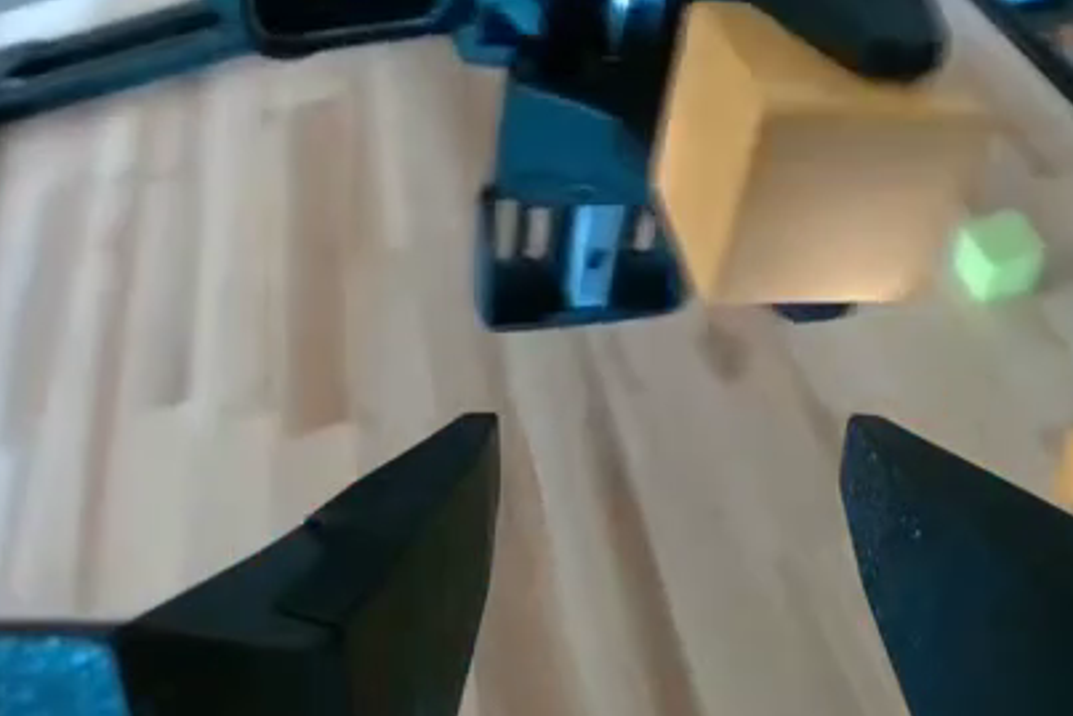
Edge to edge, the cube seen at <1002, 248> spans 4.3 centimeters.
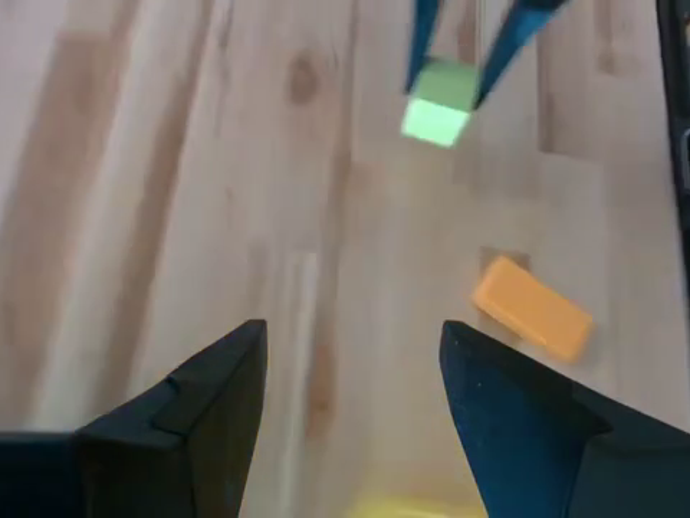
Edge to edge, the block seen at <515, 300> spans 3.1 centimeters.
